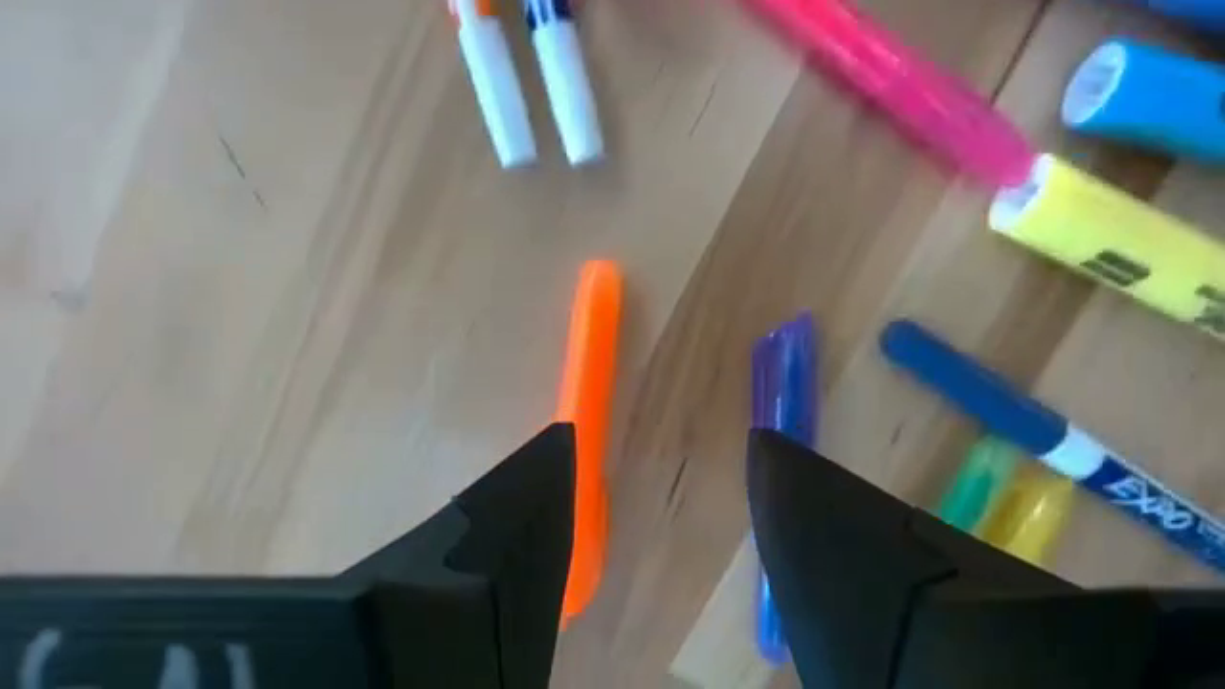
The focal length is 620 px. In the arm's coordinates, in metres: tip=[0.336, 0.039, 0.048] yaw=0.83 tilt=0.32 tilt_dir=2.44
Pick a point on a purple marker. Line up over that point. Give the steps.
Purple marker: at (783, 414)
Going straight down, the gripper lands at: (660, 422)
Offset right in the picture ≈ 0.028 m
Offset up in the picture ≈ 0.003 m
Picture right, in the arm's axes = (cos(yaw), sin(yaw)) = (cos(0.83), sin(0.83)) = (0.675, 0.738)
Picture up, in the arm's axes = (-sin(yaw), cos(yaw)) = (-0.738, 0.675)
Move = offset right × picture right + offset up × picture up = 0.028 × (0.675, 0.738) + 0.003 × (-0.738, 0.675) = (0.017, 0.023) m
New position = tip + move = (0.336, 0.039) + (0.017, 0.023) = (0.353, 0.062) m
Length of the move = √(0.017² + 0.023²) = 0.029 m
Lined up before moving (within 0.02 m)? 0.029 ≥ 0.02, so no
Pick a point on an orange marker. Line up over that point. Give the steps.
Orange marker: at (588, 414)
Going straight down, the gripper lands at: (660, 422)
Offset right in the picture ≈ -0.018 m
Offset up in the picture ≈ 0.003 m
Picture right, in the arm's axes = (cos(yaw), sin(yaw)) = (cos(0.83), sin(0.83)) = (0.675, 0.738)
Picture up, in the arm's axes = (-sin(yaw), cos(yaw)) = (-0.738, 0.675)
Move = offset right × picture right + offset up × picture up = -0.018 × (0.675, 0.738) + 0.003 × (-0.738, 0.675) = (-0.014, -0.011) m
New position = tip + move = (0.336, 0.039) + (-0.014, -0.011) = (0.322, 0.028) m
Length of the move = √((-0.014)² + (-0.011)²) = 0.018 m
Lined up before moving (within 0.02 m)? 0.018 < 0.02, so yes
